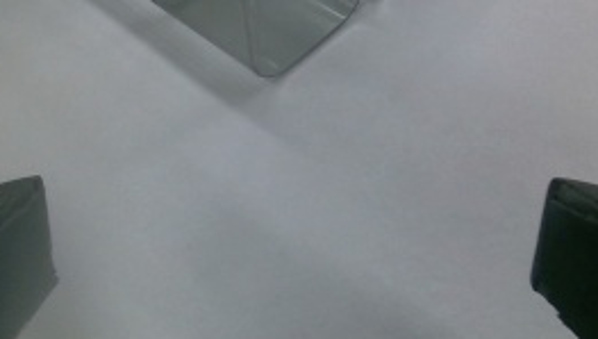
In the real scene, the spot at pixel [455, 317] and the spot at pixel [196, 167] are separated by 9.2 cm, point to point.
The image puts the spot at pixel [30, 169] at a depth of 16.8 cm.
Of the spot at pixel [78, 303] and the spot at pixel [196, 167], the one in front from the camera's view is the spot at pixel [78, 303].
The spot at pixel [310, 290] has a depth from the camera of 14.5 cm.
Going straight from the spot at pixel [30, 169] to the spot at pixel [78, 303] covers 5.6 cm.
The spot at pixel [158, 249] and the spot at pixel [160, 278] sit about 1.0 cm from each other.
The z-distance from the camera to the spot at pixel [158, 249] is 15.2 cm.
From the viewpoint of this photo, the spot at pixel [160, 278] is 14.7 cm away.
